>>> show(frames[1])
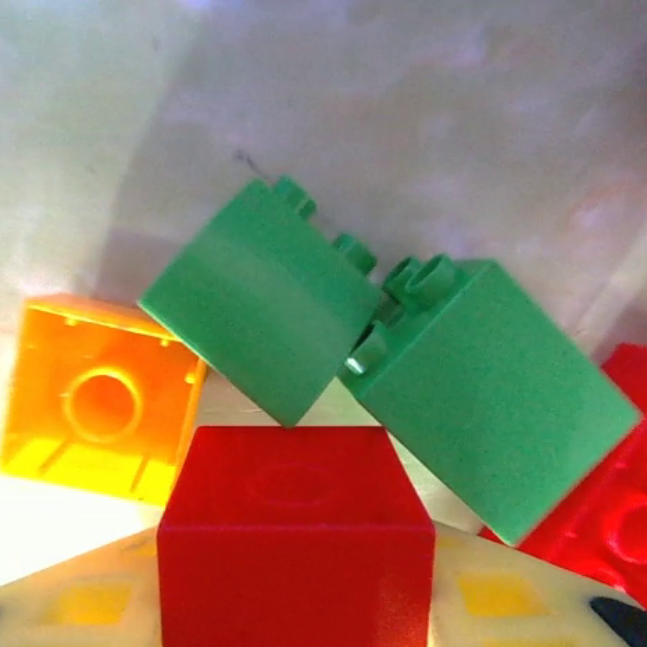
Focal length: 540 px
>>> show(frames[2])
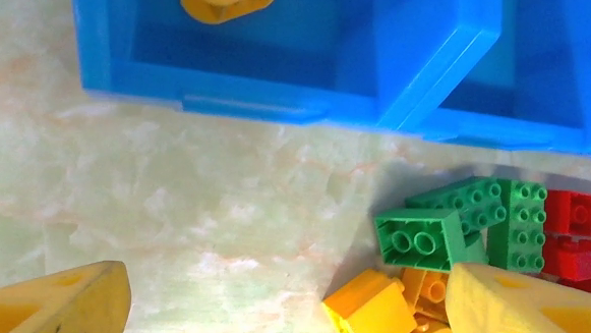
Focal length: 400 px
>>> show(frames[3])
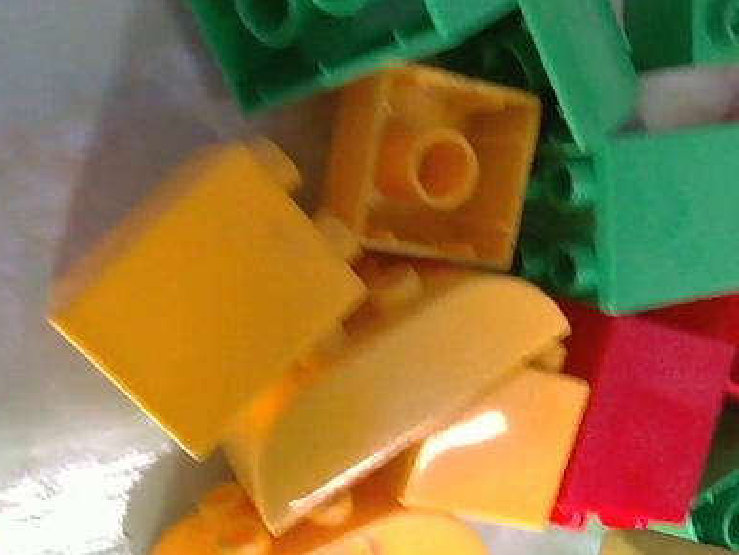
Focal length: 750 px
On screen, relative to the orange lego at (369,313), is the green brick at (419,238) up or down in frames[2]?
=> up
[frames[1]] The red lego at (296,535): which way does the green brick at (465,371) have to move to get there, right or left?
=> left
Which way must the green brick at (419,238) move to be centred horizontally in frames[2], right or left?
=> left
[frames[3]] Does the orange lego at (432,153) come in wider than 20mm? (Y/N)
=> Y
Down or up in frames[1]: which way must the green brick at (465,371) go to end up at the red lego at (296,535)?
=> down
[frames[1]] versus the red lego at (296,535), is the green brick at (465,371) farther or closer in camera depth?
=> farther
